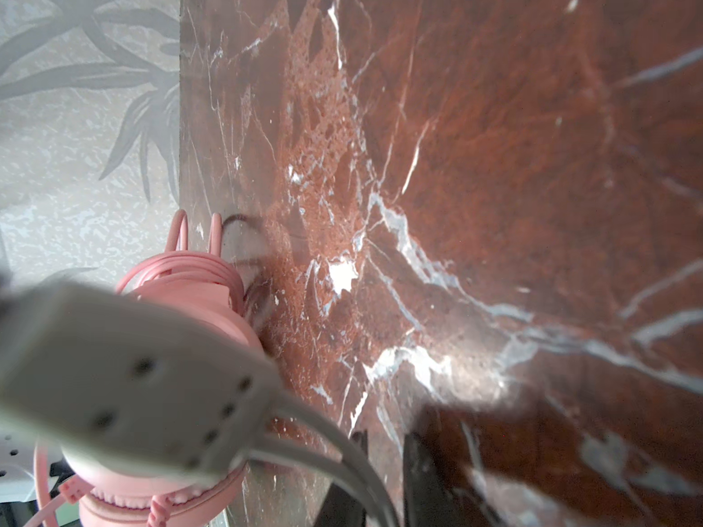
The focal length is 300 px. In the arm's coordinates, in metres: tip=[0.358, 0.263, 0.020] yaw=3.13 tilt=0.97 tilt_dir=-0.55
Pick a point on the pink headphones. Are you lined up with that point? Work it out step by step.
Pink headphones: at (196, 299)
Spot straight below the gripper: (404, 433)
Error right in the image ≈ -0.142 m
Error up in the image ≈ 0.031 m
Image right, in the arm's axes = (cos(yaw), sin(yaw)) = (cos(3.13), sin(3.13)) = (-1.000, 0.012)
Image up, in the arm's axes = (-sin(yaw), cos(yaw)) = (-0.012, -1.000)
Move = error right × image right + error up × image up = -0.142 × (-1.000, 0.012) + 0.031 × (-0.012, -1.000) = (0.142, -0.033) m
Goal = tip + move = (0.358, 0.263) + (0.142, -0.033) = (0.500, 0.230) m
Length of the move = √(0.142² + (-0.033)²) = 0.146 m
Lined up (within 0.02 m)? 0.146 ≥ 0.02, so no
